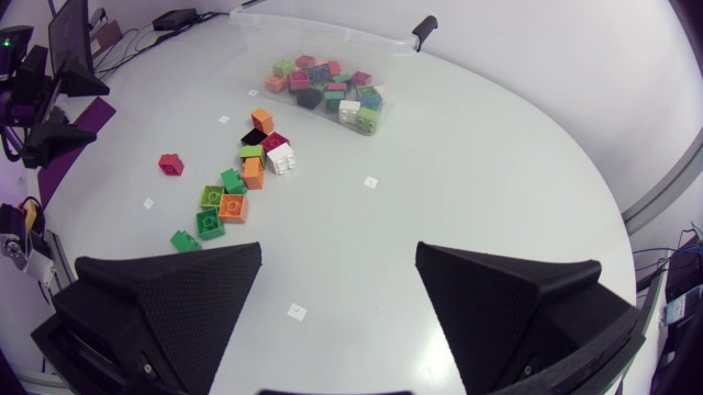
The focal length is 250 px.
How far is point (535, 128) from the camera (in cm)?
44.8
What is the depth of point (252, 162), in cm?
31.6
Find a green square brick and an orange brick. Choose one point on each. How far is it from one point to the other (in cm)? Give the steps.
Green square brick: pixel (213, 191), depth ≈ 31.4 cm
Orange brick: pixel (253, 169), depth ≈ 31.1 cm
Difference across the image ≈ 6.9 cm
Depth difference = 31.4 - 31.1 = 0.3 cm
Straight-line distance = √(difference across the image² + depth difference²) = √(6.9² + 0.3²) = 6.9 cm
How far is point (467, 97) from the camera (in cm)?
47.8
